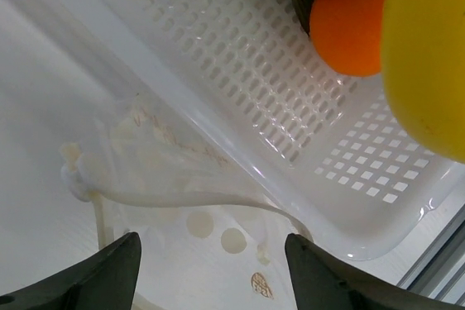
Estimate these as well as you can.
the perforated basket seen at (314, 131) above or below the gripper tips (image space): above
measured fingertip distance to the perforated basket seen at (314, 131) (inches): 7
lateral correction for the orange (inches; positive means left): -3
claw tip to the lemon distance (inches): 4
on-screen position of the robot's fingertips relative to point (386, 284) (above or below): above
